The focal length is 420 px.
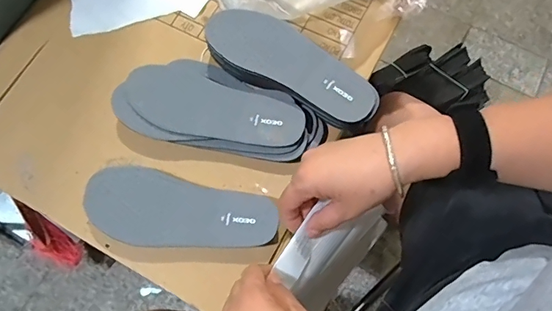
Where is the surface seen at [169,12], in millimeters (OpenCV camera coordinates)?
(-135, -183, 542)

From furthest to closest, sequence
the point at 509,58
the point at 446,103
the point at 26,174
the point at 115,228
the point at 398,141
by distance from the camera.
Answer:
the point at 509,58 > the point at 446,103 > the point at 26,174 > the point at 115,228 > the point at 398,141

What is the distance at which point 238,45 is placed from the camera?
46.1cm

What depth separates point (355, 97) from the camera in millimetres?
442

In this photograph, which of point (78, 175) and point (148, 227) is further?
point (78, 175)

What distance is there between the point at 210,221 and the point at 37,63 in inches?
11.86

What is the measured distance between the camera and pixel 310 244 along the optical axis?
1.309 ft

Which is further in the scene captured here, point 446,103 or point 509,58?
point 509,58

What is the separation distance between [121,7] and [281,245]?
14.10 inches

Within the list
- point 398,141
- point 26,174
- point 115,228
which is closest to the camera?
point 398,141

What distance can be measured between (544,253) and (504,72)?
37.81 inches

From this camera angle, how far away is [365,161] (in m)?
0.330

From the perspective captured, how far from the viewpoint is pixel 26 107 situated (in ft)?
1.648

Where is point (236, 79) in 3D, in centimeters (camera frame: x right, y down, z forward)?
(-4.6, -8.9, 50.0)

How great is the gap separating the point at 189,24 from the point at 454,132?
0.357 m

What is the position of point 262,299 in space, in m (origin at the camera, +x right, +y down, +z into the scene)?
(-0.011, 0.113, 0.332)

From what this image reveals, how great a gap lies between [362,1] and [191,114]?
0.857 ft

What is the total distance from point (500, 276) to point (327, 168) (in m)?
0.165

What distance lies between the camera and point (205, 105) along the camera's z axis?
18.37 inches

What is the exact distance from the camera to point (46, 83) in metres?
0.512

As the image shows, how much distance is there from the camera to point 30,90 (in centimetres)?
50.9

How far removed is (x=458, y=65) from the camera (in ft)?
3.122

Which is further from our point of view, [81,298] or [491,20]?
[491,20]
